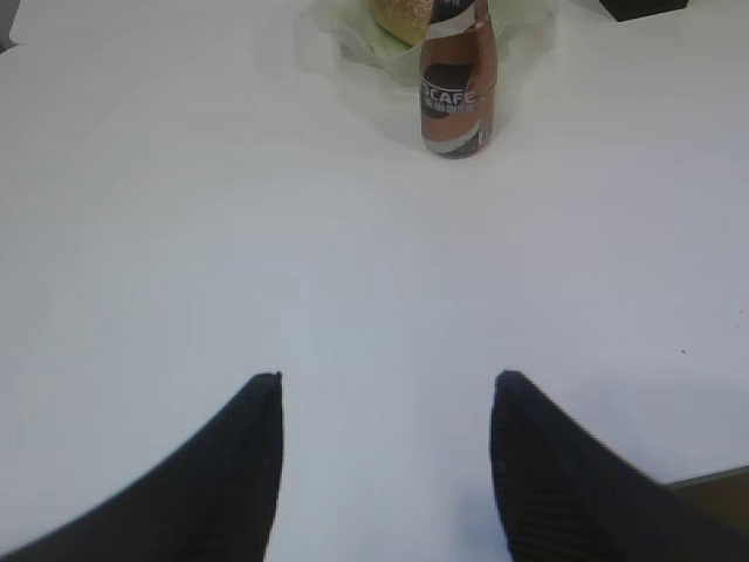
What's the move from fingertips to the bottle at pixel (459,49), per gripper axis in inches? -> Right: 2.1 in; up: 2.6 in; forward: 12.5 in.
